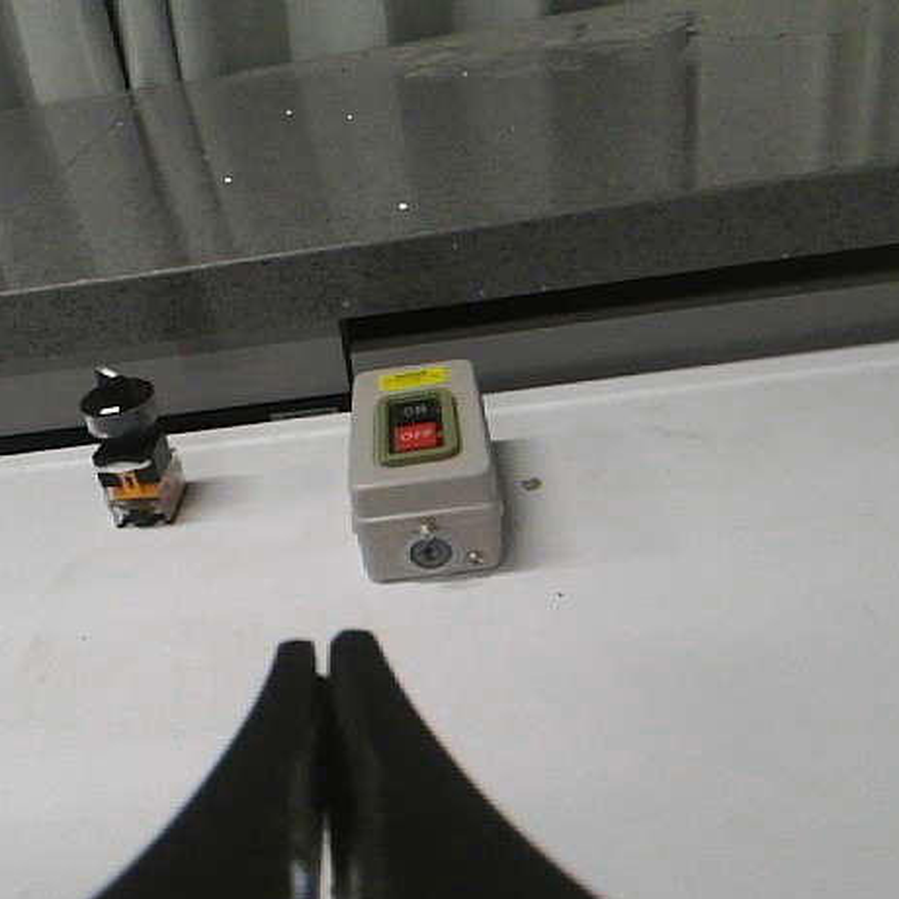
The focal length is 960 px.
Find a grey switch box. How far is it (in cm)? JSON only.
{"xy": [425, 487], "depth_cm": 36.7}
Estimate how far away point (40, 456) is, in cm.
54.5
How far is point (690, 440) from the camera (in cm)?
44.5
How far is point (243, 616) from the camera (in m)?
0.394
